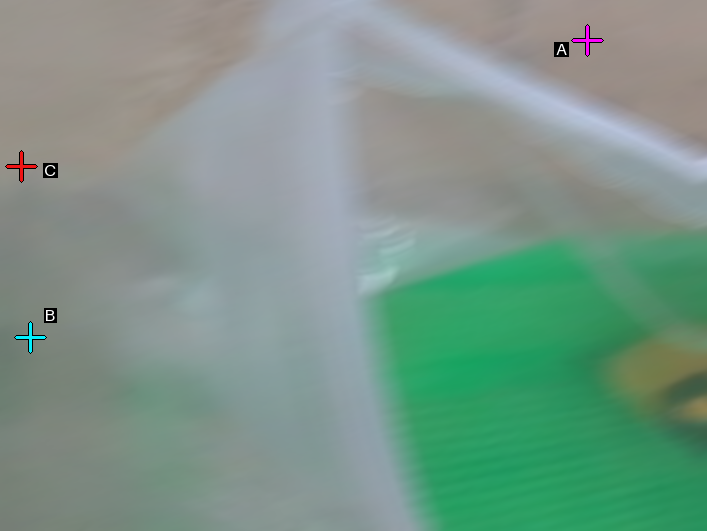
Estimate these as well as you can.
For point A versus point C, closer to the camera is point C.
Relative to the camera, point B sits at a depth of 0.40 m.
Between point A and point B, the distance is 0.40 m.
